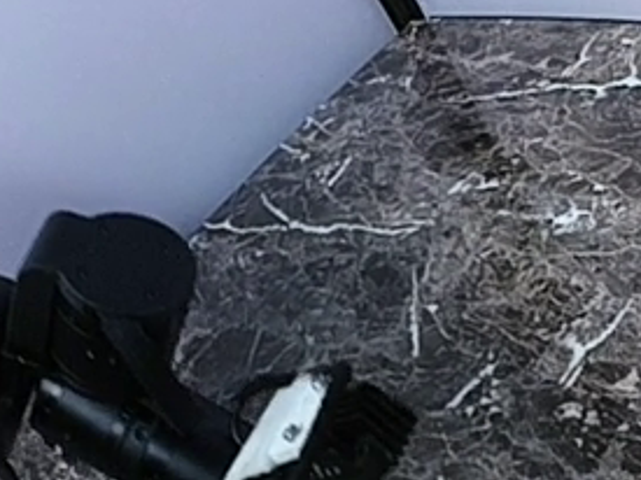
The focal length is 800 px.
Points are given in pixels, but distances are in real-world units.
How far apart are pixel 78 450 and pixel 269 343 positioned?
0.873ft

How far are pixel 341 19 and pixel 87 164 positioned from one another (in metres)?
0.352

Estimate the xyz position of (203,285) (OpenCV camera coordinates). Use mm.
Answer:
(-107, 41, 729)

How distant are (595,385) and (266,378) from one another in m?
0.218

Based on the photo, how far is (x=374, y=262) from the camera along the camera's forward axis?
2.013ft

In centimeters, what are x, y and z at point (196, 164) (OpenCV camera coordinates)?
(-13.5, -8.4, 86.7)

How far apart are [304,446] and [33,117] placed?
57.6cm

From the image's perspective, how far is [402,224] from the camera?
62.8cm

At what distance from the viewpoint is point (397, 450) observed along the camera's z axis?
283 millimetres

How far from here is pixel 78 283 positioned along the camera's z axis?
0.304m

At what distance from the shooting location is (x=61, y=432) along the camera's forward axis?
35.4 centimetres

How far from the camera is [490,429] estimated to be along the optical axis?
43.8 cm

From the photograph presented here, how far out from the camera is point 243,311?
2.175 ft

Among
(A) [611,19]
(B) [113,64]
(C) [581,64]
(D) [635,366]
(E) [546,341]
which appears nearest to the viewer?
(D) [635,366]

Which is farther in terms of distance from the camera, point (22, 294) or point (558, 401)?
point (558, 401)

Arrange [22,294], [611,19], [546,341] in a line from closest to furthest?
[22,294]
[546,341]
[611,19]

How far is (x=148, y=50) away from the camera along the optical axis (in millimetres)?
811

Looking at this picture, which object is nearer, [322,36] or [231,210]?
[231,210]

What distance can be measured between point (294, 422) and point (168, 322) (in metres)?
0.063

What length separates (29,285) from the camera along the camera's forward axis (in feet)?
0.996

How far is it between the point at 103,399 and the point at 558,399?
24.8 cm

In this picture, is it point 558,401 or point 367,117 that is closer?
point 558,401

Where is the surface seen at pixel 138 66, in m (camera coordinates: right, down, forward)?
(-0.189, -0.182, 0.807)
